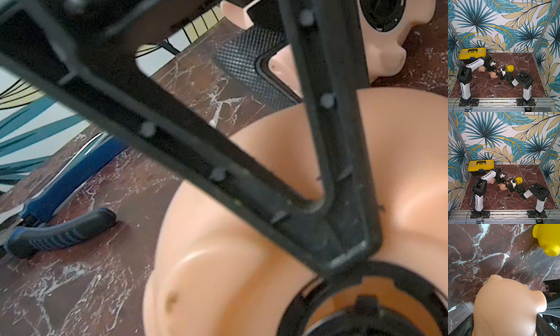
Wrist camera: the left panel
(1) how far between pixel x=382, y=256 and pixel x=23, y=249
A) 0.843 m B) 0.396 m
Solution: B)
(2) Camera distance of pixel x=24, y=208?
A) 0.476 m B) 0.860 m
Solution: A)
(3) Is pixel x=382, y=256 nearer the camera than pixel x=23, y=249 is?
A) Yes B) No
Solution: A)
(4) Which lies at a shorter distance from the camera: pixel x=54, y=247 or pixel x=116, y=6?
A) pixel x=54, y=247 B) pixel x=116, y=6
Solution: B)
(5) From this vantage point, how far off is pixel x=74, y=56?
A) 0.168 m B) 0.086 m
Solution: B)
